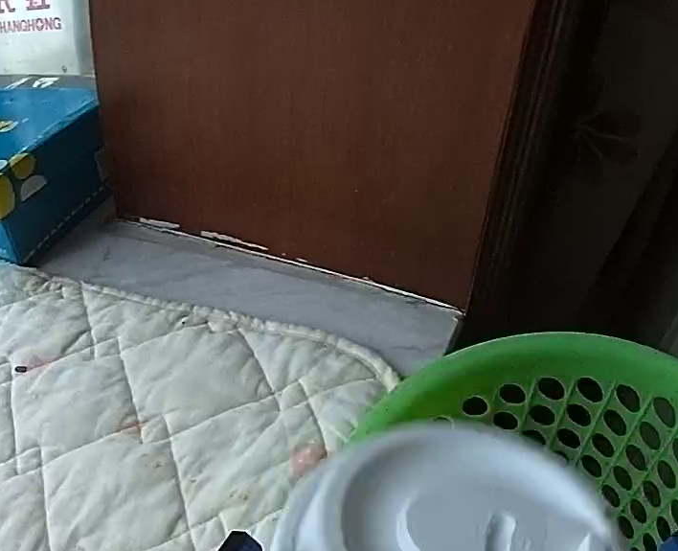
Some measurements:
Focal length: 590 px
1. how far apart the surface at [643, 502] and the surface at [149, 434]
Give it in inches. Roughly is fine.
The surface at [149, 434] lies at a distance from the surface at [643, 502] of about 12 inches.
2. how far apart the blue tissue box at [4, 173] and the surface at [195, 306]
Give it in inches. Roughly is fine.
The surface at [195, 306] lies at a distance from the blue tissue box at [4, 173] of about 7 inches.
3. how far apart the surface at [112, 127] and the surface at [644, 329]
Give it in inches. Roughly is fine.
The surface at [644, 329] lies at a distance from the surface at [112, 127] of about 24 inches.
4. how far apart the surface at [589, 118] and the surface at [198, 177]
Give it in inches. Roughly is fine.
The surface at [198, 177] lies at a distance from the surface at [589, 118] of about 16 inches.
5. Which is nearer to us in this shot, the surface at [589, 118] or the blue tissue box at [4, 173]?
Of the blue tissue box at [4, 173] and the surface at [589, 118], the one nearer the lens is the blue tissue box at [4, 173].
